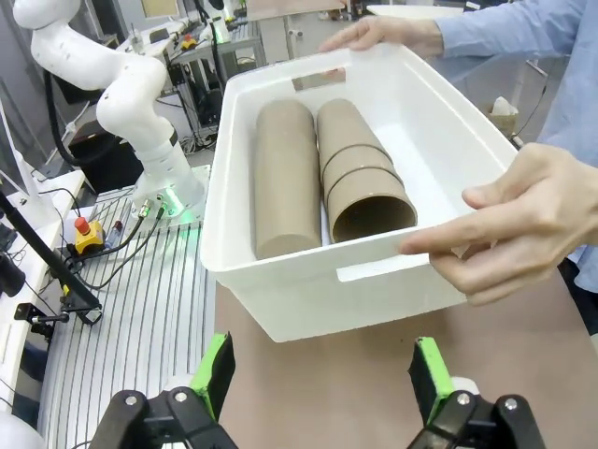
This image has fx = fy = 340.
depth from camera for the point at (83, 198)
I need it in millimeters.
2162 mm, roughly.
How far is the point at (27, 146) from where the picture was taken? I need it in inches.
Approximately 110 in.
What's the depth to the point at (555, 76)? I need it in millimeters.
It's 2791 mm away.
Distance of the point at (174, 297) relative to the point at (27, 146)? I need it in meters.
3.64 m or so.
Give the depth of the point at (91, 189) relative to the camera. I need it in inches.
It's roughly 87 in from the lens.
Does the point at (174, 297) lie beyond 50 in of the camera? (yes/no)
No
